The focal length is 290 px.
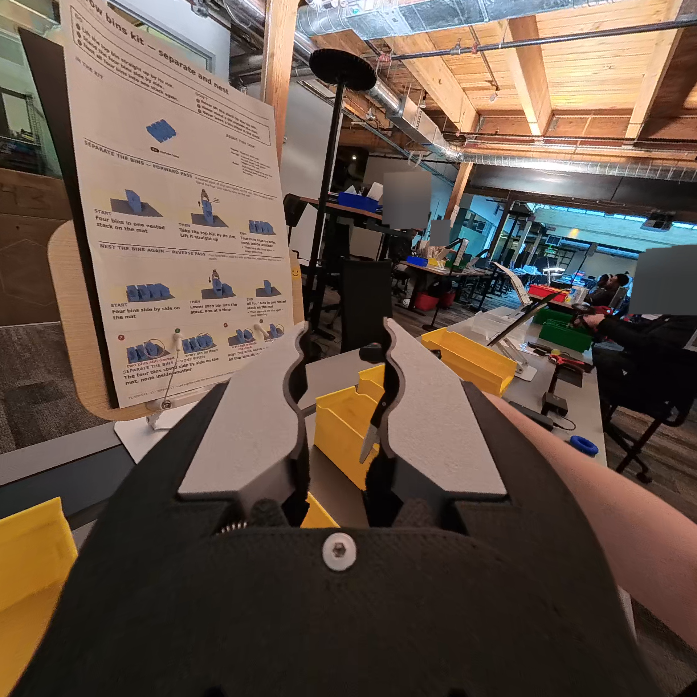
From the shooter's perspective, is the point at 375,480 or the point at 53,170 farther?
the point at 53,170

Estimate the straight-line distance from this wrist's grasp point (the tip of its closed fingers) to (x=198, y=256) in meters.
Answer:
0.345

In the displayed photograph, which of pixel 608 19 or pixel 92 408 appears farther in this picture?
pixel 608 19

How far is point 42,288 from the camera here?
1.982 m

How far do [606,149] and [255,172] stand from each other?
6468mm

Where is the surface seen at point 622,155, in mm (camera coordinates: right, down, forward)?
(4214, -2970, 4493)

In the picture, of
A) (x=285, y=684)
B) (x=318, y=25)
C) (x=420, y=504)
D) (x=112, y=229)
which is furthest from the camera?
(x=318, y=25)

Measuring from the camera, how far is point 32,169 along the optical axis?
3.820 metres

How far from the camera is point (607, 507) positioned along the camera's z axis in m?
0.311

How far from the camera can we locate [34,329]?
197.7 centimetres

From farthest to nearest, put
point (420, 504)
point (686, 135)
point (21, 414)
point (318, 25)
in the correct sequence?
1. point (686, 135)
2. point (318, 25)
3. point (21, 414)
4. point (420, 504)

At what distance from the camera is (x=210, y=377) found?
425 millimetres

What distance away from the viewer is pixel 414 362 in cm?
10.2

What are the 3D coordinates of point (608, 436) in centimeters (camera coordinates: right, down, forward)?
(205.1, 69.8, 230.9)

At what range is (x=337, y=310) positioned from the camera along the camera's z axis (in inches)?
153.85

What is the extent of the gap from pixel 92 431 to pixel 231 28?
14.914ft

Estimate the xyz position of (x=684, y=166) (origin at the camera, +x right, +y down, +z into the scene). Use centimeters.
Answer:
(468.9, -253.8, 407.7)

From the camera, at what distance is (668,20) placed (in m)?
2.178

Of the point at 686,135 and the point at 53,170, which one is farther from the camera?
the point at 686,135

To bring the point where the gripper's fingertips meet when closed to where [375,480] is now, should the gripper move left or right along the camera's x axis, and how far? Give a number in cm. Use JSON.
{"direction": "right", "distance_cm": 4.2}

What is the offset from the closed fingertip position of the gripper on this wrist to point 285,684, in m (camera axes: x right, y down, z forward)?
(-0.008, 0.058, -0.115)

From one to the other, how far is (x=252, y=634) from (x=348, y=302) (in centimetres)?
114.8

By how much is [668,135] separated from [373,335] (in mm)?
6194

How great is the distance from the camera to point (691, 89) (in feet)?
11.830

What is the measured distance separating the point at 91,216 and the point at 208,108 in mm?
231

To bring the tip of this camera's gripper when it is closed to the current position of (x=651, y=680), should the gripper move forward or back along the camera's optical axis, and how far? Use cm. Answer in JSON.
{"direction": "back", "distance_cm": 11.2}

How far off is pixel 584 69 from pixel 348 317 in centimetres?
516.4
